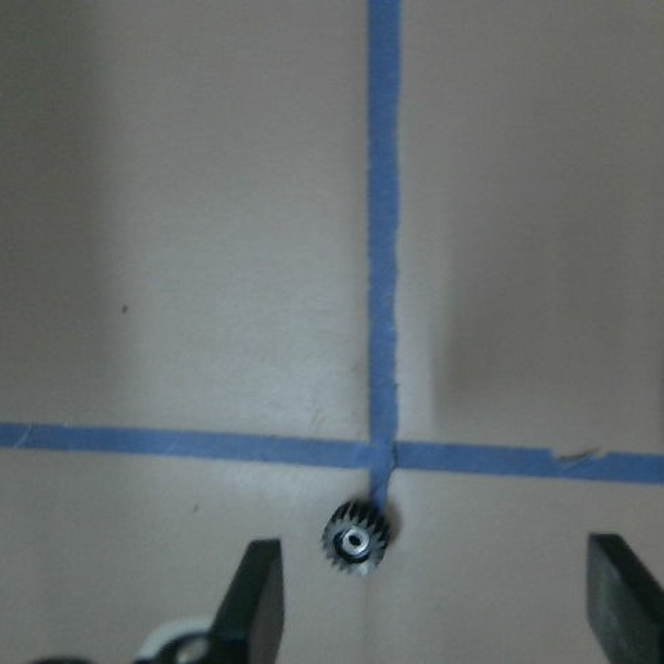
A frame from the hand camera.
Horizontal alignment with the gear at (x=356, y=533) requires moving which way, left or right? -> left
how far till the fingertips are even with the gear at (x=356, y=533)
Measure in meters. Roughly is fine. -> 0.05 m
